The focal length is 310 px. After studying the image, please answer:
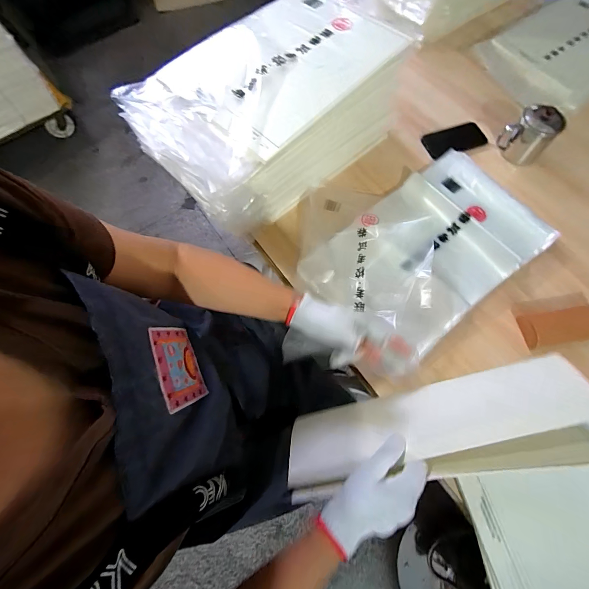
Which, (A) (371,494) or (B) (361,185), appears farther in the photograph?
(B) (361,185)

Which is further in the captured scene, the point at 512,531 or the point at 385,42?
the point at 385,42

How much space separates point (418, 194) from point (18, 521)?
0.723m

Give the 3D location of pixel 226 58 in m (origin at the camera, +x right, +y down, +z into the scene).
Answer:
(-0.117, -0.409, 0.544)

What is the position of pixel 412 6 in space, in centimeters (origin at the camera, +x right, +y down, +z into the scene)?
(31.8, -76.7, 81.8)

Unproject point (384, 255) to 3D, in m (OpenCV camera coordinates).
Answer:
(0.179, -0.076, 0.595)

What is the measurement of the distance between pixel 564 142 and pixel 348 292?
2.155 ft

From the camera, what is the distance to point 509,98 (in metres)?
0.747

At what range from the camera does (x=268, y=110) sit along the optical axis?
19.63 inches

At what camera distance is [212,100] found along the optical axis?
50.7 centimetres

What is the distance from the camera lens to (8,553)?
15.0 cm

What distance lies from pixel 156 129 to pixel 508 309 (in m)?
0.698

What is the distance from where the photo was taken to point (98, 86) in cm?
204.0

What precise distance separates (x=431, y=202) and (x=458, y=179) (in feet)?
0.350

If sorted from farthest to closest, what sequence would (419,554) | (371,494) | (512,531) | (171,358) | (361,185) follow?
(419,554) > (361,185) > (512,531) > (371,494) > (171,358)

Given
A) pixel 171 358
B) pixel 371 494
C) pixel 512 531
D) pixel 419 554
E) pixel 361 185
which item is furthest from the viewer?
pixel 419 554

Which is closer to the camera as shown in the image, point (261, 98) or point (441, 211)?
point (261, 98)

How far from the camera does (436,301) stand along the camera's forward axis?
1.791 ft

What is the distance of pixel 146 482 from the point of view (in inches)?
8.97

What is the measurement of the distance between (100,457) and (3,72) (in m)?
2.131

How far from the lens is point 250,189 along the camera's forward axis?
54.2cm

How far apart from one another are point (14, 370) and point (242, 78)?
0.529m

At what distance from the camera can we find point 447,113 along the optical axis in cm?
76.4
